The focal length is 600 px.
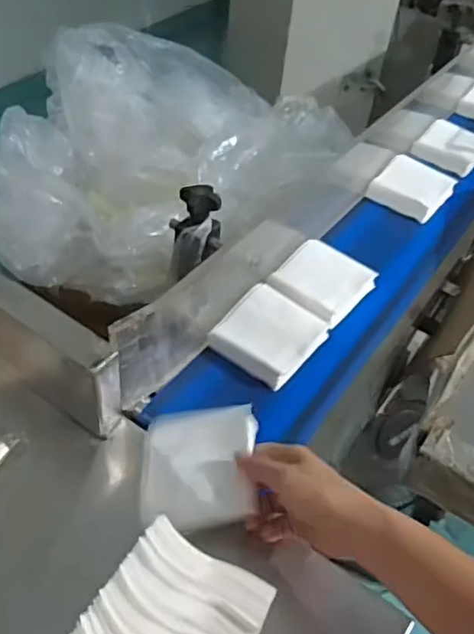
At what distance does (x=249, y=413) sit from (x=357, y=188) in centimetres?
44.4

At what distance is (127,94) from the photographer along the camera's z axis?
1.262 m

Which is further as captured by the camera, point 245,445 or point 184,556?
point 245,445

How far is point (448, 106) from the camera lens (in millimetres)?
1055

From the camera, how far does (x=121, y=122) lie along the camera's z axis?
1263 mm

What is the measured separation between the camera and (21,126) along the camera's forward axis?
1.103m

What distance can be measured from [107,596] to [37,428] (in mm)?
223

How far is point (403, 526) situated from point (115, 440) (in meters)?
0.277

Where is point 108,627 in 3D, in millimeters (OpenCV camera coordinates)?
(-77, 185, 361)

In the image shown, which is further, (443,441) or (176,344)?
(176,344)

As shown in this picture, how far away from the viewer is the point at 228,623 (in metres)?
0.370

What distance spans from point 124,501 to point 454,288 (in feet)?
1.619

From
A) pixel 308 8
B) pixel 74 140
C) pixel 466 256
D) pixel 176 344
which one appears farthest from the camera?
pixel 308 8

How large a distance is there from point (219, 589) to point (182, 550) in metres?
0.035

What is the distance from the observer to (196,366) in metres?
0.622

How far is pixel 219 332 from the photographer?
0.631 metres

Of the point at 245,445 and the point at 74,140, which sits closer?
the point at 245,445

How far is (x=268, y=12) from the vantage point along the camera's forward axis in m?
1.625

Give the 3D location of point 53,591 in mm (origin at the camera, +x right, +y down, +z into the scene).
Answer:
(-154, 229, 505)

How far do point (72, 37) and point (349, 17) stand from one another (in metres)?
0.790

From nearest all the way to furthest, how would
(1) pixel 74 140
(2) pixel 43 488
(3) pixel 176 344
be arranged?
(2) pixel 43 488 → (3) pixel 176 344 → (1) pixel 74 140

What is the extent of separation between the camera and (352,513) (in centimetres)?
41.5

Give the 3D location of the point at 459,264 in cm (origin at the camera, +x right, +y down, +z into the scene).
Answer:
(30.8, -7.3, 84.2)
